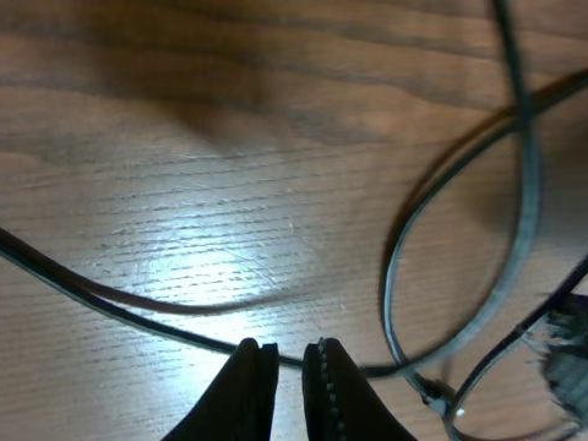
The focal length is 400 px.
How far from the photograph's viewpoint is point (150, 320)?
0.154 metres

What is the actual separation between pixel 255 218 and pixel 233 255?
1.7 centimetres

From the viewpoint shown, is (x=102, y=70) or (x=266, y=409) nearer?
(x=266, y=409)

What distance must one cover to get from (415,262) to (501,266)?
4.8 cm

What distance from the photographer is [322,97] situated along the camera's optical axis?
5.33 inches

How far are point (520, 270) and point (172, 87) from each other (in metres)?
0.177

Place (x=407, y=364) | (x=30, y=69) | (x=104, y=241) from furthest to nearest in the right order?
(x=407, y=364), (x=104, y=241), (x=30, y=69)

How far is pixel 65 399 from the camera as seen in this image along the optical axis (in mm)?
159

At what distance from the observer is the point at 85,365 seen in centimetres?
15.4

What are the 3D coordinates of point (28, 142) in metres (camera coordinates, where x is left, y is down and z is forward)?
(0.080, -0.023, 0.118)

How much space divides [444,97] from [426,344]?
12.0 cm

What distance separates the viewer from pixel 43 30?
0.355 ft

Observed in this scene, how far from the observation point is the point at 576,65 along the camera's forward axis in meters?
0.156

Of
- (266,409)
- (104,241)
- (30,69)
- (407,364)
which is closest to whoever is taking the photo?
(266,409)

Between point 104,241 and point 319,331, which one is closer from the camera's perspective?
point 104,241

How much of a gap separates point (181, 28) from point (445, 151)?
10.5 cm

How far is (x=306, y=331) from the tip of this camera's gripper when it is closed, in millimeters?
82

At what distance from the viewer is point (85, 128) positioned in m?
0.121

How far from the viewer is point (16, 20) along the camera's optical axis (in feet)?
0.347

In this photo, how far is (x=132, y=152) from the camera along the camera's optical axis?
12.7 centimetres

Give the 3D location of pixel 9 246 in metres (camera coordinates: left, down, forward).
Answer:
(0.094, 0.009, 0.129)

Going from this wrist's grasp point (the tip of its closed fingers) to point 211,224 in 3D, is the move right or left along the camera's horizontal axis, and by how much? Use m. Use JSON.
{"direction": "left", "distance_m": 0.028}

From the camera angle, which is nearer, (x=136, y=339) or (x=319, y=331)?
(x=136, y=339)

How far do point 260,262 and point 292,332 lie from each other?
3.9cm

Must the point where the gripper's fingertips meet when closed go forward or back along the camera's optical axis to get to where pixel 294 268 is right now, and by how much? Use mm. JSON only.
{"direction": "forward", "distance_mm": 65}

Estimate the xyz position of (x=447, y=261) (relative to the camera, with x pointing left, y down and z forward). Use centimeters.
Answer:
(-6.9, 1.9, 18.0)

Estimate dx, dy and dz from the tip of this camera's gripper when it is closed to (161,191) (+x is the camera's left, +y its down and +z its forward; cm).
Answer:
(4.3, -4.4, 3.9)
